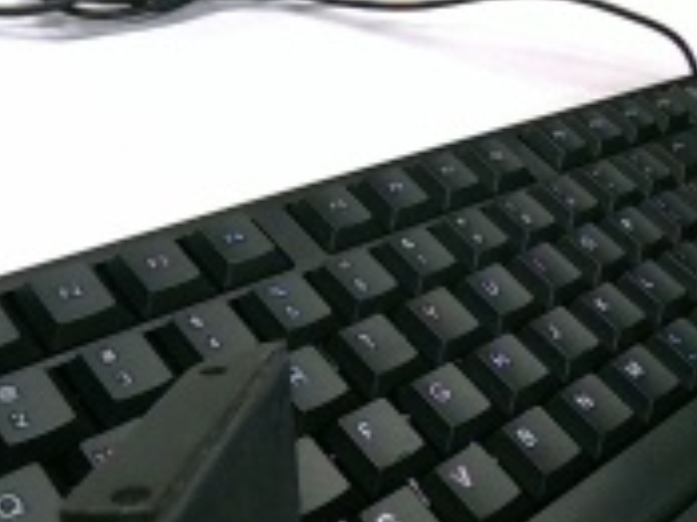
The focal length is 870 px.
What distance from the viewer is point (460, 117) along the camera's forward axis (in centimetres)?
31.0

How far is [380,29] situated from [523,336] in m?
0.182

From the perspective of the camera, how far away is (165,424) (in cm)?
8.2

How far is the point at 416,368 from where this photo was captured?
0.189 meters

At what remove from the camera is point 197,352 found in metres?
0.179

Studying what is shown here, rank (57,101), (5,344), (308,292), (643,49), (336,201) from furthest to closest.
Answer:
1. (643,49)
2. (57,101)
3. (336,201)
4. (308,292)
5. (5,344)

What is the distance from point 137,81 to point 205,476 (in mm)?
233

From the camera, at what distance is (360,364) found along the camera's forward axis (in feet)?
0.607

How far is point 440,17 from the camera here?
1.195 feet

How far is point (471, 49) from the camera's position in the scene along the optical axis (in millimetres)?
349

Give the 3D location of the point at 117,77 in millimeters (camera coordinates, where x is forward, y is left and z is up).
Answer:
(288, 69, 56)

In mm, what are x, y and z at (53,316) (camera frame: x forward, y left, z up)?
(180, 56, -11)

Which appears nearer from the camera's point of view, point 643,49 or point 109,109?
point 109,109

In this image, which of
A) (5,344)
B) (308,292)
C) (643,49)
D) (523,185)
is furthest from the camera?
(643,49)

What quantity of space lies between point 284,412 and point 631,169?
19.5 cm

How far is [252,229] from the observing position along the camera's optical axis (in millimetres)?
209

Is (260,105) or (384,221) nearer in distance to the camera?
(384,221)

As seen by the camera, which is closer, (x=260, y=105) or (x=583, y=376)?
(x=583, y=376)

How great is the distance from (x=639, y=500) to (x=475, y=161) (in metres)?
0.113

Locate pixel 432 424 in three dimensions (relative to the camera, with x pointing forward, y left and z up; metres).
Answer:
(0.177, -0.018, -0.034)

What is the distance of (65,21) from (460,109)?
13.2 centimetres

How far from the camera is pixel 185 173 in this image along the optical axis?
258mm
